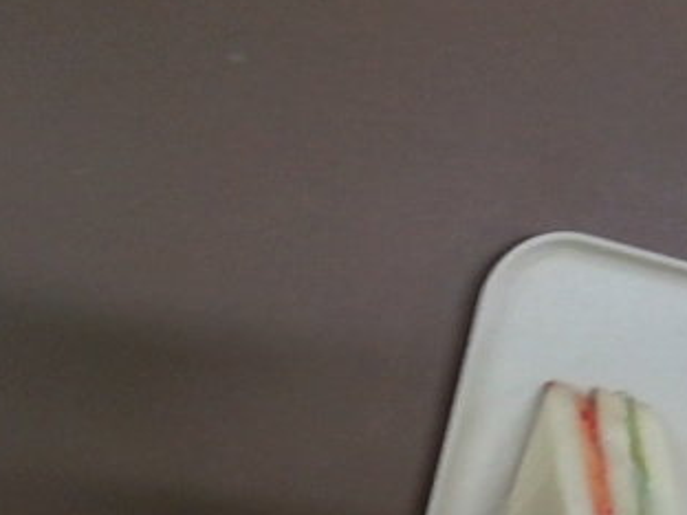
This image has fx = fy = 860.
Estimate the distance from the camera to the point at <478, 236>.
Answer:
0.34 meters
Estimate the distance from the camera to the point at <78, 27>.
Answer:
0.35 meters
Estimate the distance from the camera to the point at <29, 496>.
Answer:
0.34 meters
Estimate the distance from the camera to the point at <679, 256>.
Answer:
0.34 meters
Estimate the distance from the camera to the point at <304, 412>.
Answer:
0.34 meters
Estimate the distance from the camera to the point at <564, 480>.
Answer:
0.31 meters
